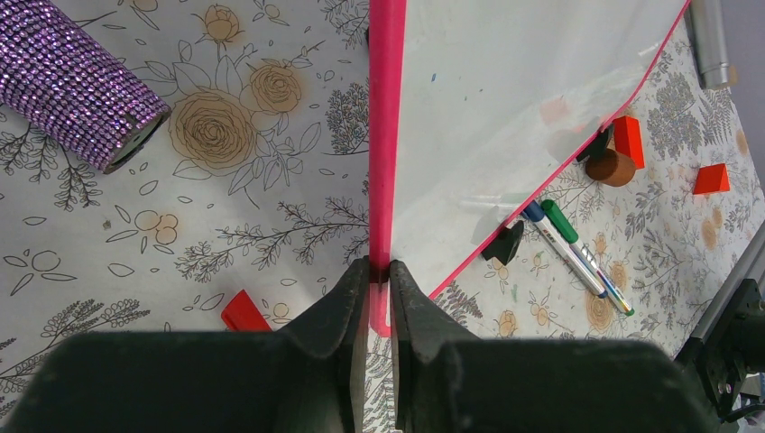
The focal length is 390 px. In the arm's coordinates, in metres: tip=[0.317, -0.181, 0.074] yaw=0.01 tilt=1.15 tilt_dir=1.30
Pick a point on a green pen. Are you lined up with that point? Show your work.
Green pen: at (550, 207)
Where the gripper would land if lowered vertically: (316, 276)
Gap right in the picture ≈ 0.184 m
Gap up in the picture ≈ 0.056 m
Picture right, in the arm's axes = (cos(yaw), sin(yaw)) = (cos(0.01), sin(0.01)) = (1.000, 0.010)
Picture up, in the arm's axes = (-sin(yaw), cos(yaw)) = (-0.010, 1.000)
Move = gap right · picture right + gap up · picture up = 0.184 · (1.000, 0.010) + 0.056 · (-0.010, 1.000) = (0.183, 0.058) m
New position = tip + move = (0.317, -0.181) + (0.183, 0.058) = (0.500, -0.123) m
Length of the move = √(0.183² + 0.058²) = 0.192 m
Lined up (within 0.02 m)? 0.192 ≥ 0.02, so no
